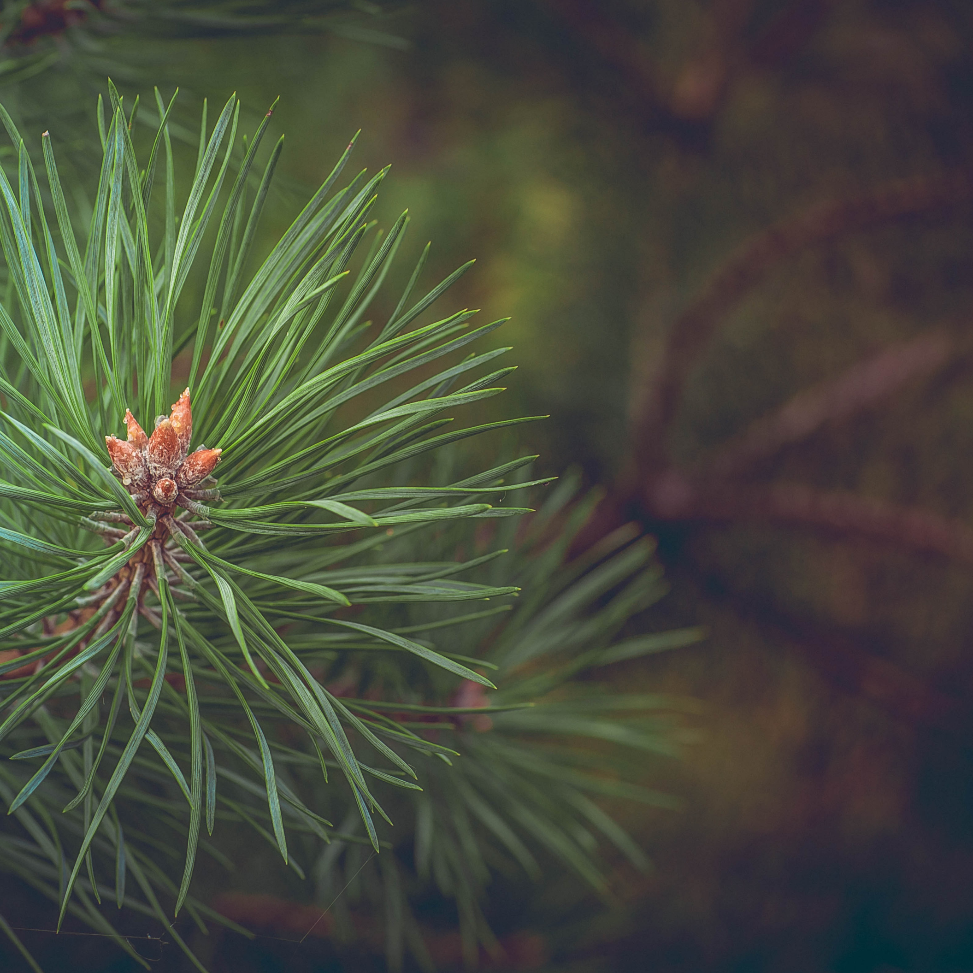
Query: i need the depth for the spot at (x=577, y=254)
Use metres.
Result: Around 0.222 metres.
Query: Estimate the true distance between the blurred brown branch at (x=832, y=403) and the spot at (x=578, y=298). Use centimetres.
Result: They're about 5.7 centimetres apart.
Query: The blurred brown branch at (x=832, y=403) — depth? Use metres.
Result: About 0.218 metres.
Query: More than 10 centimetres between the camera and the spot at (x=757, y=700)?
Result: Yes
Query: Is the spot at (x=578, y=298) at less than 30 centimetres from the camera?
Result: Yes
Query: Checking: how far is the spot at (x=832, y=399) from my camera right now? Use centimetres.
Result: It's 21.9 centimetres away.
